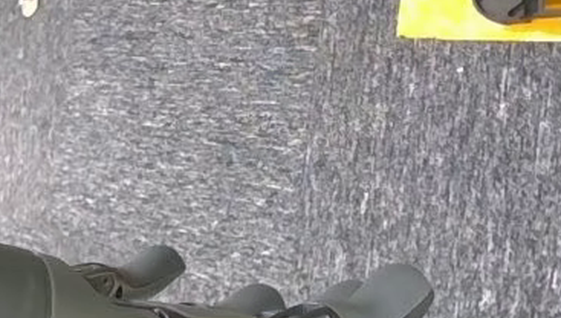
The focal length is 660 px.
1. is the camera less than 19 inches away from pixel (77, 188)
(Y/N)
N
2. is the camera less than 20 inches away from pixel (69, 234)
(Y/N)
N
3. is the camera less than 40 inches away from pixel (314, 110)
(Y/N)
Y
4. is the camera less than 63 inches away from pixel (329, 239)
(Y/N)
Y
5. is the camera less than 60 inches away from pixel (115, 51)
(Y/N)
Y
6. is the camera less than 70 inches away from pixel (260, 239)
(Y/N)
Y
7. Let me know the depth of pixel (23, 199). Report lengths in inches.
about 44.3 inches
